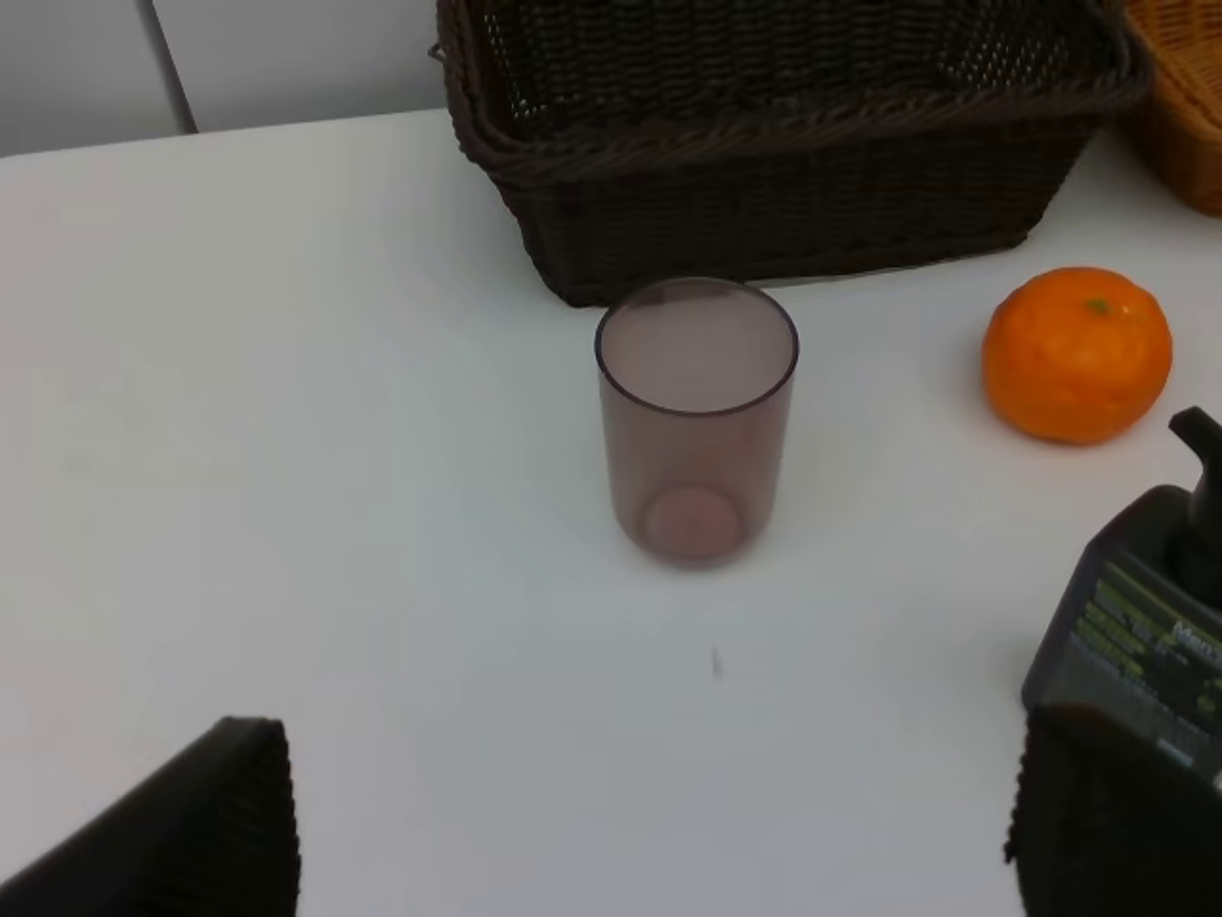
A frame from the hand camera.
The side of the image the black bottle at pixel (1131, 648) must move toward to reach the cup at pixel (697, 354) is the left.
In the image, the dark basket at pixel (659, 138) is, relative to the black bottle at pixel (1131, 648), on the left.
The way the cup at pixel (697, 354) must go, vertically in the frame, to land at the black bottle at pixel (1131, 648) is down.
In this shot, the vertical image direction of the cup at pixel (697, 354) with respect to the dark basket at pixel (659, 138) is down.
